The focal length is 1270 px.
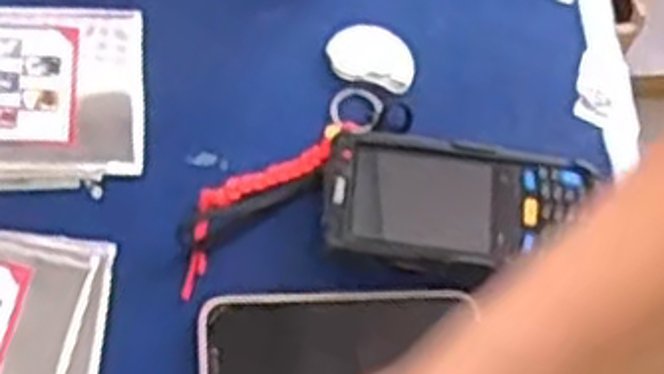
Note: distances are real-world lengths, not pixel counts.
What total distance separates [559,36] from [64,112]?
1.016 feet

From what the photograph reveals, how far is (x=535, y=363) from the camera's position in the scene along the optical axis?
1.343 feet

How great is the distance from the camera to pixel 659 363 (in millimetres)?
420

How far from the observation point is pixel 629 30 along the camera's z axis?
1008 mm

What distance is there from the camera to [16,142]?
2.354 feet

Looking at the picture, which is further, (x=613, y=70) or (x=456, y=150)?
(x=613, y=70)

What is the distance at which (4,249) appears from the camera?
69.4cm

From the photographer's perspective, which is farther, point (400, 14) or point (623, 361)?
point (400, 14)

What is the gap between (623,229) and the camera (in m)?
0.414

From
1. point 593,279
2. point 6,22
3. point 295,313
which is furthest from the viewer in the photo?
point 6,22

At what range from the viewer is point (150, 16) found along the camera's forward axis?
77.0 centimetres

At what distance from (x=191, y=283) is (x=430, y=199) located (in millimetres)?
140

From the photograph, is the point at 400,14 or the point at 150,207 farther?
the point at 400,14

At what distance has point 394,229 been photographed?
697 millimetres

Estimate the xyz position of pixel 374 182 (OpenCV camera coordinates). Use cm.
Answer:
(2.3, -0.3, 70.5)

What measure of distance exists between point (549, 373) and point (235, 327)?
0.297 metres

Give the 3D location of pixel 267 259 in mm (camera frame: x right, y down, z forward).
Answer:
(-36, 41, 715)

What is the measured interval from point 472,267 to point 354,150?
90mm

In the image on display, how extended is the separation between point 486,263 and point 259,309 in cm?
12.5

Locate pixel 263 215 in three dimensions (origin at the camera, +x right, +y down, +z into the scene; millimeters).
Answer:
(-39, 16, 726)

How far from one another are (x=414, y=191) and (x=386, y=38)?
114mm

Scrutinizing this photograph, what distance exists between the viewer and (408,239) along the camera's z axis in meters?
0.697

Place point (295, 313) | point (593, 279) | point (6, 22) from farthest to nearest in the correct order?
point (6, 22)
point (295, 313)
point (593, 279)
